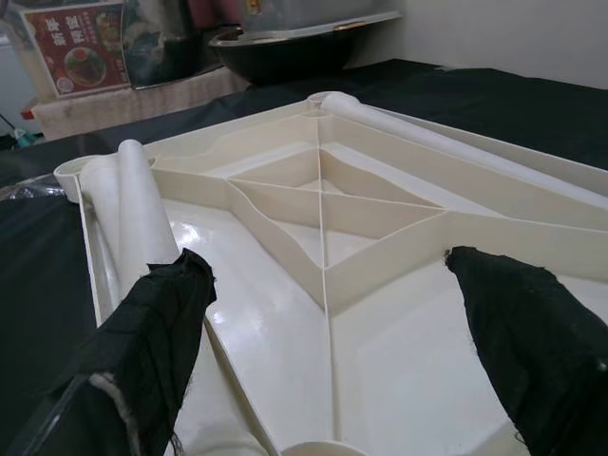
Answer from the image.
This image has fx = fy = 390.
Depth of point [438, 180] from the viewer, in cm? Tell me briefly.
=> Measured from the camera, point [438, 180] is 34.2 cm away.
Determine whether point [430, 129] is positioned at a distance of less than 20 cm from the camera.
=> no
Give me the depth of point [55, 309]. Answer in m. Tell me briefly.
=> From the lens, point [55, 309] is about 0.267 m away.
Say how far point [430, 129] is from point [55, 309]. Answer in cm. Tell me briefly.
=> The distance from point [430, 129] to point [55, 309] is 36.0 cm.
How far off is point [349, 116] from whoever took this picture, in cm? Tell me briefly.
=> Point [349, 116] is at a depth of 45.5 cm.
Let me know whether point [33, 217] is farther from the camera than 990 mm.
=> no
